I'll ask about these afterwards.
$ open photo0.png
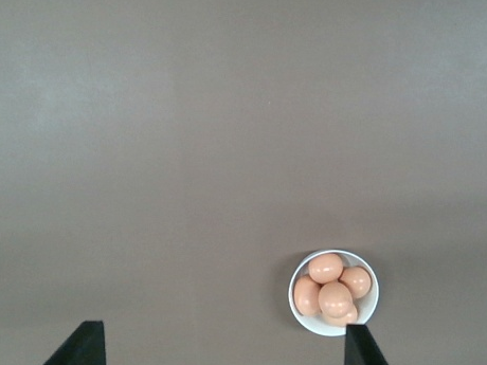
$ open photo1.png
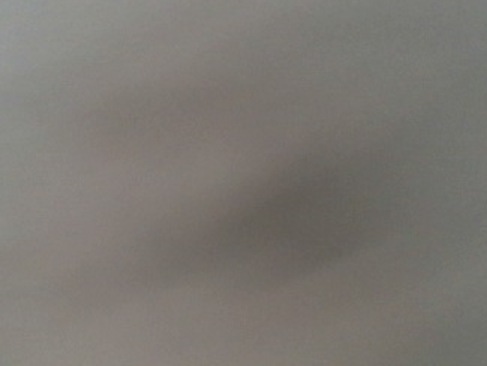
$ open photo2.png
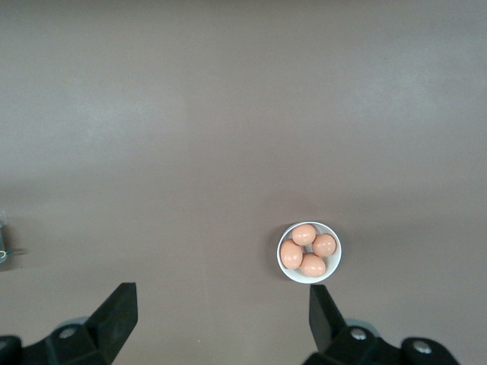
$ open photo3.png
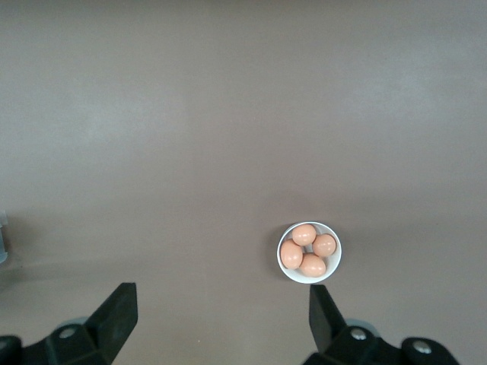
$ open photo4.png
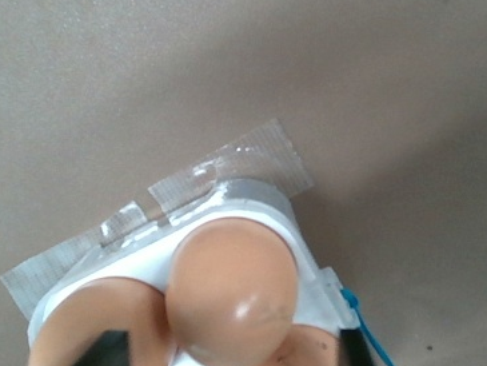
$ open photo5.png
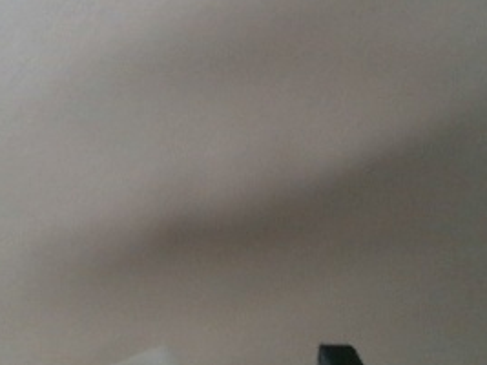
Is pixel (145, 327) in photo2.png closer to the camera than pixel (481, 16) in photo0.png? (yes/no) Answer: No
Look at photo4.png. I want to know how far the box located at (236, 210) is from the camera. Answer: 0.169 m
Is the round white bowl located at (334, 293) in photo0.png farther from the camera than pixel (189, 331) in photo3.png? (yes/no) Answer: No
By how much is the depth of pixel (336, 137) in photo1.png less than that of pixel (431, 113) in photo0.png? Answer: 0.219 m
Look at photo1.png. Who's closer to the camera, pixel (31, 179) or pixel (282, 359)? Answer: Pixel (31, 179)
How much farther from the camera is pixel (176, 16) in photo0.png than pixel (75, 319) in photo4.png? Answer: 0.379 m
